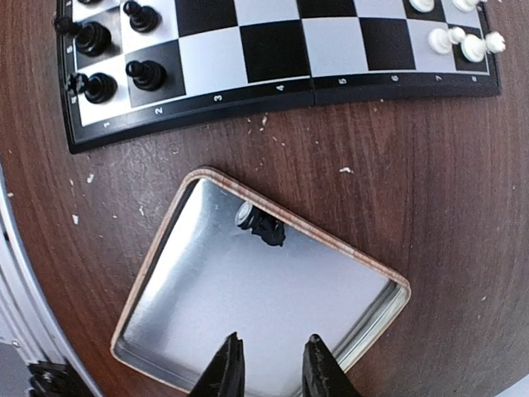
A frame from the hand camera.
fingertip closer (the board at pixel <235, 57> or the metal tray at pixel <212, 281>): The metal tray.
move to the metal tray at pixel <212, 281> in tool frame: Left by 3.9 cm, then down by 3.3 cm, then forward by 7.4 cm.
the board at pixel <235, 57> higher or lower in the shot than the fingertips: Higher.
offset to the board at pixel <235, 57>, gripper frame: Left by 1.8 cm, then up by 9.9 cm, then forward by 8.3 cm.
